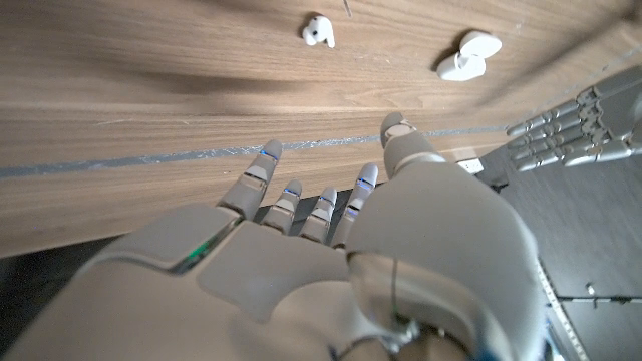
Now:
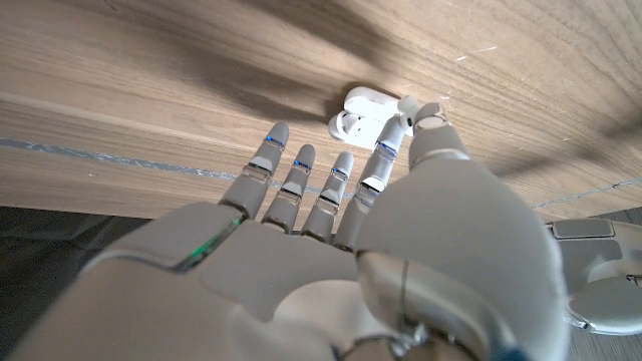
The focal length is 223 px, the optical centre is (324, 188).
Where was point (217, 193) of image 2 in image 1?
[311, 164]
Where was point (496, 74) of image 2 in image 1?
out of view
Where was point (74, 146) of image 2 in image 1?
[235, 146]
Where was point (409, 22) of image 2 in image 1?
out of view
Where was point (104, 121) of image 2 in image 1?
[275, 113]
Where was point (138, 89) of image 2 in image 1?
[321, 76]
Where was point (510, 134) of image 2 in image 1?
[548, 44]
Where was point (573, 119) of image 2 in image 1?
[593, 19]
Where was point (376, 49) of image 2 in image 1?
out of view
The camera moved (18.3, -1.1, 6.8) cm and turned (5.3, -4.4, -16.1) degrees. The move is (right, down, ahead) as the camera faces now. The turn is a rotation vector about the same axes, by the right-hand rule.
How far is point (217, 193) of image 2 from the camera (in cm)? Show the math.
Same point in image 1: (311, 164)
Lens distortion: small
Without the rotation = (311, 164) rotated by (-5.3, 4.4, 16.1) degrees = (332, 184)
Shift in x = 332 - 217 = 115 px
Pixels from centre = 332 - 324 = 8 px
Depth = (focal length × move right - pixels from centre × move ahead) / shift = (223 × 18.3 - 8 × 6.8) / 115 = (4080.9 - 54.4) / 115 = 4026.5 / 115 = 35.0 cm
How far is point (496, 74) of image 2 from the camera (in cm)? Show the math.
Same point in image 1: out of view, so can't triangulate
Estimated depth ≈ 16.6 cm
